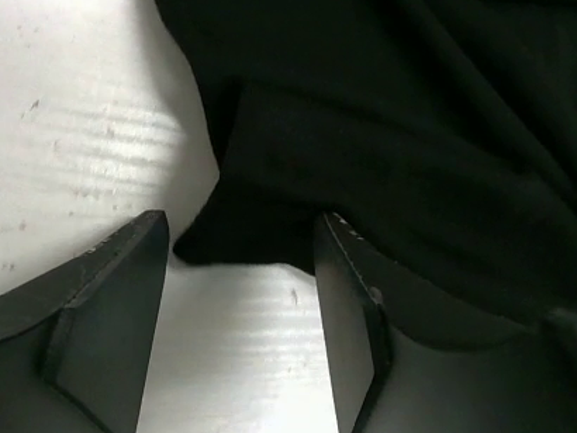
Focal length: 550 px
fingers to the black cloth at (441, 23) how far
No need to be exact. 0.11 meters
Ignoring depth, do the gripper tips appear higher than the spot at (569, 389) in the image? yes
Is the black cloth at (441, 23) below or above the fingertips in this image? above
